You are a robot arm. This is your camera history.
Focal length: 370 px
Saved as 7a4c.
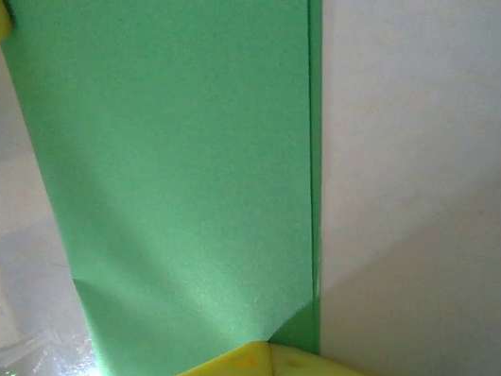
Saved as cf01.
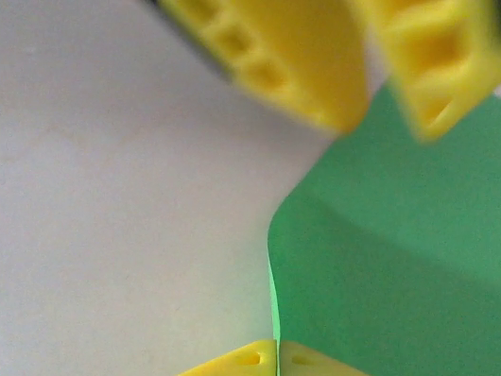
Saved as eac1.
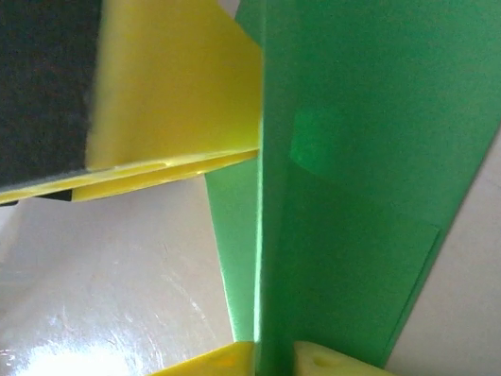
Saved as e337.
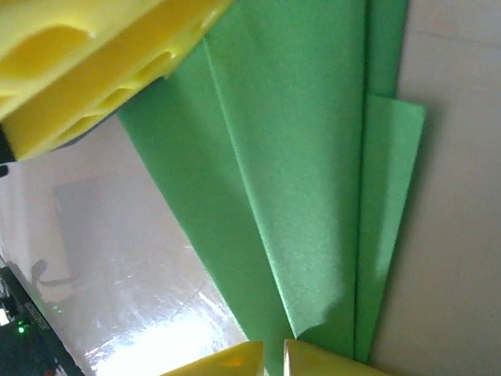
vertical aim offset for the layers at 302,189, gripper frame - 1.8 in up
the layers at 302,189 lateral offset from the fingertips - 0.2 in to the right
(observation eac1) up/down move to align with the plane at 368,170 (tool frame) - 1.7 in up
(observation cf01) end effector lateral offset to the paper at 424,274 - 2.0 in to the right
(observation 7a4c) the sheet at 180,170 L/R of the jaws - left
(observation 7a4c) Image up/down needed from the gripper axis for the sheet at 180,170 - up
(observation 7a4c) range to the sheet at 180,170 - 3.1 in
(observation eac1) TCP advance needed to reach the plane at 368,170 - 0.7 in
